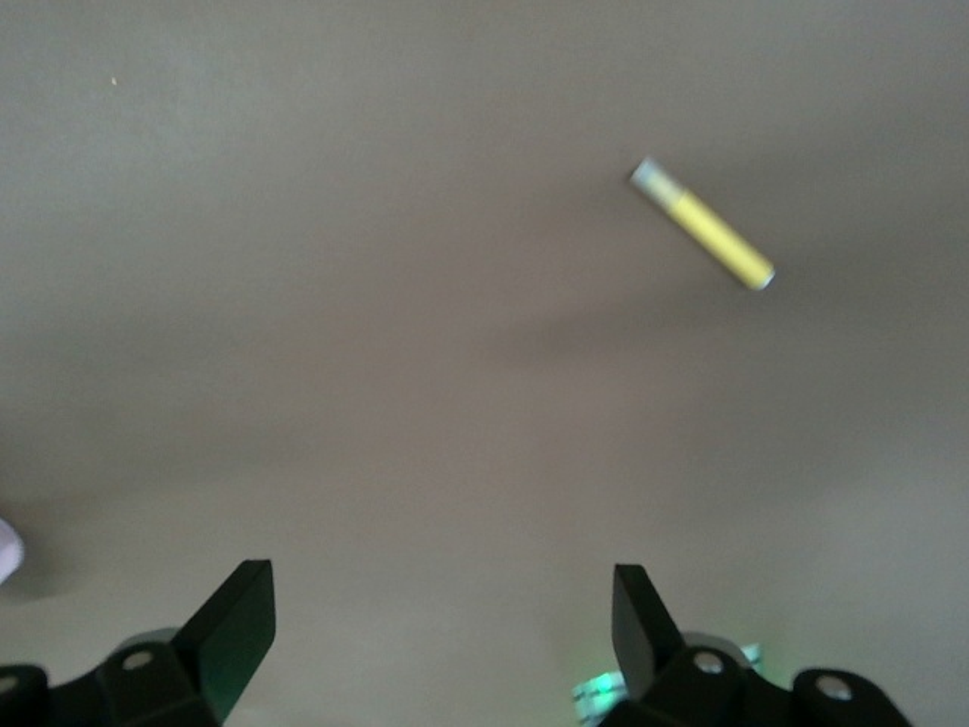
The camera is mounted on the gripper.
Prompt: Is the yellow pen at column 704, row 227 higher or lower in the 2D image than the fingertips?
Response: higher

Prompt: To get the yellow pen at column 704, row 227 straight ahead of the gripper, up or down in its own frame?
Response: up

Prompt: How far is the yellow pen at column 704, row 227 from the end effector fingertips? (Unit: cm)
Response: around 35cm

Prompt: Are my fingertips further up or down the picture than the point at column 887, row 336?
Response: down

